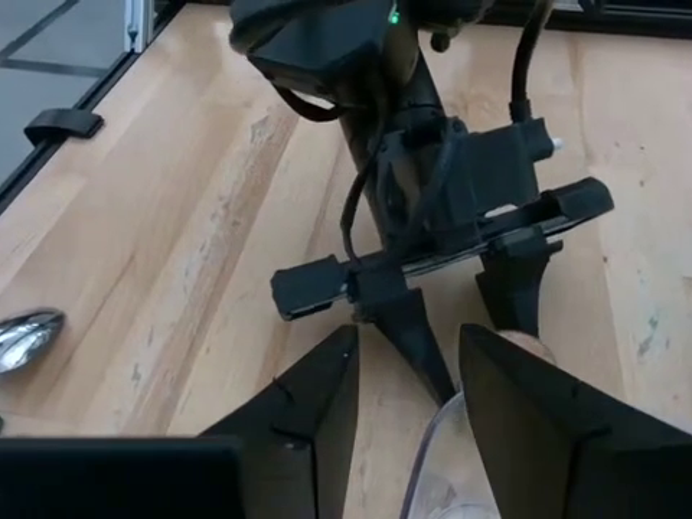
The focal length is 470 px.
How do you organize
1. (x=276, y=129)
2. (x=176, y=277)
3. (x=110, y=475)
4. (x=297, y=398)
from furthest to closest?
(x=276, y=129), (x=176, y=277), (x=297, y=398), (x=110, y=475)

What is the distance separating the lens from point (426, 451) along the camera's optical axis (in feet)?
0.764

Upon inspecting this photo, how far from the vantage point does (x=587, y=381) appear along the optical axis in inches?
9.87

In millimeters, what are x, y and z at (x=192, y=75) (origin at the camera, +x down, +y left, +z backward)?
(-176, 146, -449)

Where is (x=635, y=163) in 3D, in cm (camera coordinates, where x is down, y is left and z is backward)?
(-7.5, -22.6, -35.4)

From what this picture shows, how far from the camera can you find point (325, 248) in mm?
315

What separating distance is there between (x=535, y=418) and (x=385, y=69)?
0.521 ft

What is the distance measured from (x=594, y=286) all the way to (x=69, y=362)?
0.319 meters

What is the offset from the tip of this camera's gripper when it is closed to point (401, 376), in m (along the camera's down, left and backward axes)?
(0.046, -0.016, -0.148)

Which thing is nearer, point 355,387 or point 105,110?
point 355,387

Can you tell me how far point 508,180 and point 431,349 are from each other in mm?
97

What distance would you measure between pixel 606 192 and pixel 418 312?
0.120 metres

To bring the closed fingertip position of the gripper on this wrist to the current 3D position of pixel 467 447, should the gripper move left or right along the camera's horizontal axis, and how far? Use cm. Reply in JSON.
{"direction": "right", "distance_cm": 4.7}

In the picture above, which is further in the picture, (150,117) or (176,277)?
(150,117)

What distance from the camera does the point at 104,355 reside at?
0.896ft

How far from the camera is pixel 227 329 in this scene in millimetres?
281

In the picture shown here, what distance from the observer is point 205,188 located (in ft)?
1.166

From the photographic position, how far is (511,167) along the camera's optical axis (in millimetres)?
186

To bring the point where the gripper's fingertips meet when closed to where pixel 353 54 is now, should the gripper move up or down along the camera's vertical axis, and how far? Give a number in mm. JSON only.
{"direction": "up", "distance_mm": 94}

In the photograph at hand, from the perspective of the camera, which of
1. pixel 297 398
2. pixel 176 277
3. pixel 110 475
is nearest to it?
pixel 110 475

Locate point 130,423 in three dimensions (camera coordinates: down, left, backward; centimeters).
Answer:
(8.6, 11.4, -24.9)

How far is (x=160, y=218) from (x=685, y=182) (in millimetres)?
389

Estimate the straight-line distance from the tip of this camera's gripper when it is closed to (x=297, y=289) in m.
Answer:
0.122

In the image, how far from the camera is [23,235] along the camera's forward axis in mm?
332

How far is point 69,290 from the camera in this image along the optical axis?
30.2 centimetres

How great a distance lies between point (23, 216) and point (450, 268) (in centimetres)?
30.6
